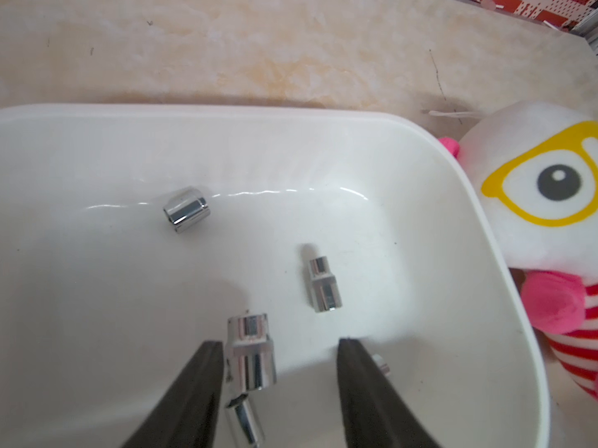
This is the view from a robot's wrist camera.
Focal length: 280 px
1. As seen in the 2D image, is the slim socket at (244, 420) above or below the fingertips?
below
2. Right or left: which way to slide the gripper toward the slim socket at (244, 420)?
left
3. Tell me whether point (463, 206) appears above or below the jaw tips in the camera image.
above
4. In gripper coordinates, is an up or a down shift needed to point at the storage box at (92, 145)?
up
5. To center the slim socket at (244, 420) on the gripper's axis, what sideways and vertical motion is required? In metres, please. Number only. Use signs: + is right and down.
[-0.017, 0.066]
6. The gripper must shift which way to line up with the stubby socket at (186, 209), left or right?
left
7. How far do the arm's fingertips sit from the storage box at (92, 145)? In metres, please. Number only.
0.111
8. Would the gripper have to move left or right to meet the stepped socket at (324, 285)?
right
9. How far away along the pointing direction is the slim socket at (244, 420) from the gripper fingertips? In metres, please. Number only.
0.014
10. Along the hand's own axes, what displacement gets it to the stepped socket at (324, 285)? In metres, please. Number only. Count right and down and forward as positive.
[0.027, 0.030, 0.063]
